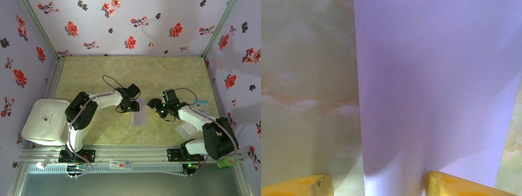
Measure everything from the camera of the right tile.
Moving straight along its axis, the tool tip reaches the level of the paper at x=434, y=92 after 1.1 centimetres.
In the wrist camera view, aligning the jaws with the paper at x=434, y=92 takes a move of 2.7 centimetres right and 3.8 centimetres up.
